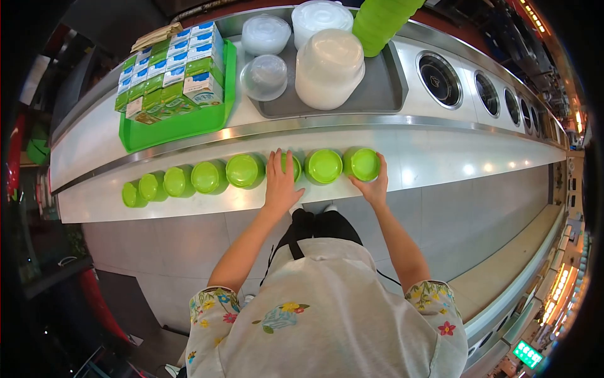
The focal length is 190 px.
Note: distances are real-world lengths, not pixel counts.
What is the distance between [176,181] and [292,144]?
37.4 centimetres

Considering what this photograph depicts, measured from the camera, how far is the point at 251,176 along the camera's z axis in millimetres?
504

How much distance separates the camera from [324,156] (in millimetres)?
516

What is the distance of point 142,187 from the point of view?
48.1 centimetres

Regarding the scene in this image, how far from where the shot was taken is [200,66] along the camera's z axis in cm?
31.5

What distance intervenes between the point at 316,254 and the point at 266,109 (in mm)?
367

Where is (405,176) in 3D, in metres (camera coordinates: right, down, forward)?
(0.340, -0.040, 0.583)

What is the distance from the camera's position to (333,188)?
0.588 metres

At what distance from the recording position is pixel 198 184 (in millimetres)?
504

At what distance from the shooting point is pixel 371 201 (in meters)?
0.504

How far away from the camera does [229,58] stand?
1.296 ft

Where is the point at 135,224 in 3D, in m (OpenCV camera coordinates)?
(-1.511, 0.324, 1.222)

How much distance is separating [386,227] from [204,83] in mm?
550

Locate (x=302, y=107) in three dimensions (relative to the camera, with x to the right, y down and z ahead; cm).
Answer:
(-0.1, -19.5, 43.6)

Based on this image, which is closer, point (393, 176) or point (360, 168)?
point (360, 168)

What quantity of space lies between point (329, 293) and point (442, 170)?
61.4 cm

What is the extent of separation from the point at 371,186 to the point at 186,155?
22.38 inches

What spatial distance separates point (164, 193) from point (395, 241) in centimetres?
67.5

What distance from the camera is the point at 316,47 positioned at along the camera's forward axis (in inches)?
10.44
